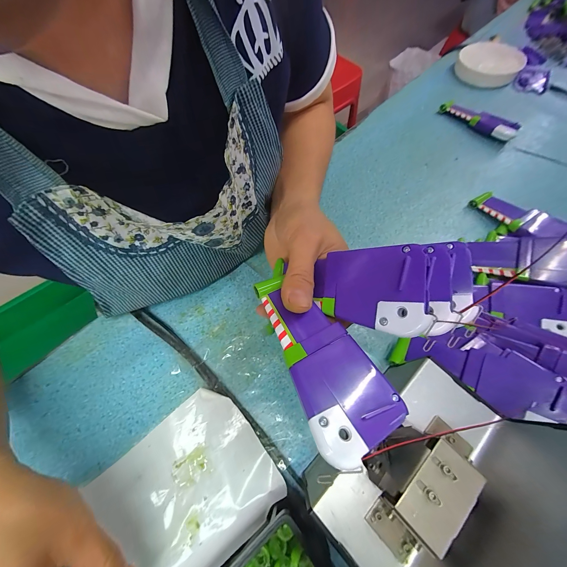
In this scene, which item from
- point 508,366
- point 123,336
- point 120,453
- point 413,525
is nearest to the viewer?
point 413,525

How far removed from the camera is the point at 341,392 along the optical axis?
0.13 meters

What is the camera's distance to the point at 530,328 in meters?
0.22

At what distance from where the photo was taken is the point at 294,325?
16.0 cm

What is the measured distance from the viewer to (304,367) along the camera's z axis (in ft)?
0.46

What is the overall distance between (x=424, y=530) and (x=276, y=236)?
0.655 feet

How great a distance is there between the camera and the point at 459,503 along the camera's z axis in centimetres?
11.8

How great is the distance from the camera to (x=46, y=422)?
0.23 metres

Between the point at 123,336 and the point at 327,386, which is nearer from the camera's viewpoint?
the point at 327,386

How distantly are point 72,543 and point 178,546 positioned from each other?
81 mm

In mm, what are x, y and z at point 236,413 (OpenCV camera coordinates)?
(-43, 120, 225)

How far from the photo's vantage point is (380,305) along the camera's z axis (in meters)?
0.14

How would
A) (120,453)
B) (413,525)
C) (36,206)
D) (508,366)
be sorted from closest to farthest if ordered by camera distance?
(413,525), (36,206), (508,366), (120,453)

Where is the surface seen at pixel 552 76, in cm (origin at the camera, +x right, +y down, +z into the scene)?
(53.0, -40.8, 48.0)

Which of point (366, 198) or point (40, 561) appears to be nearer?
point (40, 561)

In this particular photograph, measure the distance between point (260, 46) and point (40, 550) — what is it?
33.8 centimetres

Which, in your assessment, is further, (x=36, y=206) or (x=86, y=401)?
(x=86, y=401)

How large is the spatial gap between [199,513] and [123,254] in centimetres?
22.0

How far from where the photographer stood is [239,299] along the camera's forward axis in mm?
281

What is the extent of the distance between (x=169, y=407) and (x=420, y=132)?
51.7 cm

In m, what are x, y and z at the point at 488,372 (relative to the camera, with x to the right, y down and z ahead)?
(0.164, 0.072, 0.195)

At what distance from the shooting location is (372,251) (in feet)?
0.49

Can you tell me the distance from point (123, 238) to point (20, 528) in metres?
0.18
